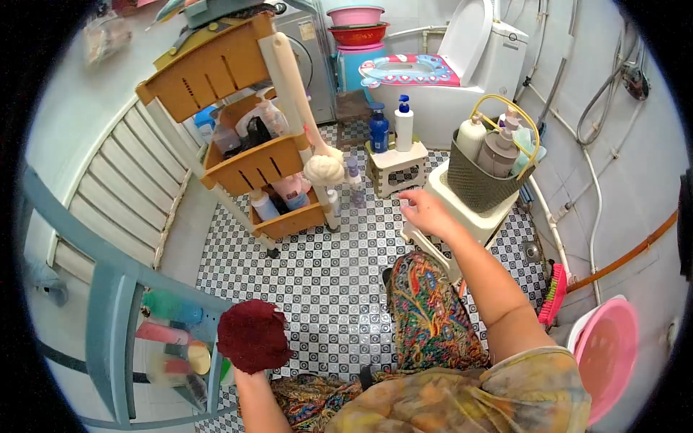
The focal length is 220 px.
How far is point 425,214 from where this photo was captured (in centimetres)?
36.3

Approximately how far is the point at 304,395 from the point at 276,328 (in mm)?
169

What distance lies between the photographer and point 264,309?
14.04 inches

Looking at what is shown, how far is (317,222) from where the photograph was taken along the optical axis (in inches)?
37.76

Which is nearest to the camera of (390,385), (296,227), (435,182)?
(390,385)

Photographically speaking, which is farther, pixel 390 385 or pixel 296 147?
pixel 296 147

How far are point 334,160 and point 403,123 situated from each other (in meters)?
0.37

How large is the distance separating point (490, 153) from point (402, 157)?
1.695 ft

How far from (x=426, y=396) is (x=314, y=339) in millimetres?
611

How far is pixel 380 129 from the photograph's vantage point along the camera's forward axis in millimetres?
771

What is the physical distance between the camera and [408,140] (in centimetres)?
81.4

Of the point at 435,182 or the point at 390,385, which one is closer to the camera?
the point at 390,385

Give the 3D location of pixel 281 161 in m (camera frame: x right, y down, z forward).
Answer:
(-0.206, -0.172, 0.559)

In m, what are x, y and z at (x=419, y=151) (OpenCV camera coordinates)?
(0.253, -0.306, 0.865)

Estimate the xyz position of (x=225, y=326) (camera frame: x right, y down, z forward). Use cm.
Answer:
(-23.4, 17.8, 31.1)

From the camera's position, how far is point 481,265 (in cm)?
30.1

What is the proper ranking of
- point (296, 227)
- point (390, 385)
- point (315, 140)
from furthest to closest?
point (296, 227) > point (315, 140) > point (390, 385)

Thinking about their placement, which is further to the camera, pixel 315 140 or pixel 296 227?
pixel 296 227

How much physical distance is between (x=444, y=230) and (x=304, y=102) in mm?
365

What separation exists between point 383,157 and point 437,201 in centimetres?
53.5

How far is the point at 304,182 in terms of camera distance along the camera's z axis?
34.17 inches

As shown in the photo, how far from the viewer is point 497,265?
0.29 meters

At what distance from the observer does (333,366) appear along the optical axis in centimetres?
67.6
